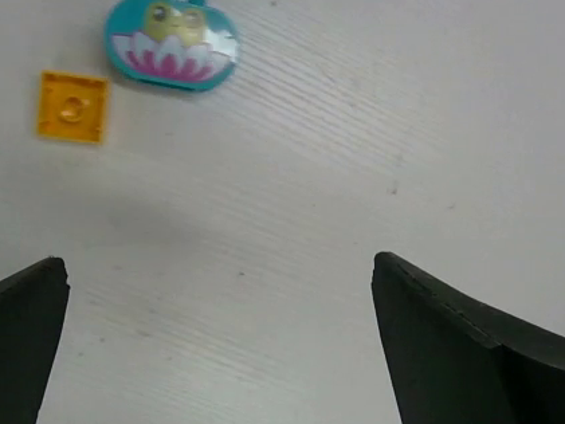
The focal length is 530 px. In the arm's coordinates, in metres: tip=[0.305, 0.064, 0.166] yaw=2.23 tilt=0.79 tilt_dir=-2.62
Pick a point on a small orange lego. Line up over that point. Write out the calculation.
Small orange lego: pixel (71, 108)
Going straight down, the gripper lands at: (192, 211)
Gap right in the image ≈ -0.059 m
Gap up in the image ≈ 0.055 m
Image right, in the arm's axes = (cos(yaw), sin(yaw)) = (cos(2.23), sin(2.23)) = (-0.612, 0.790)
Image up, in the arm's axes = (-sin(yaw), cos(yaw)) = (-0.790, -0.612)
Move = gap right × image right + gap up × image up = -0.059 × (-0.612, 0.790) + 0.055 × (-0.790, -0.612) = (-0.007, -0.080) m
New position = tip + move = (0.305, 0.064) + (-0.007, -0.080) = (0.298, -0.016) m
Distance to move = √((-0.007)² + (-0.080)²) = 0.080 m
Already lined up (within 0.02 m)? 0.080 ≥ 0.02, so no
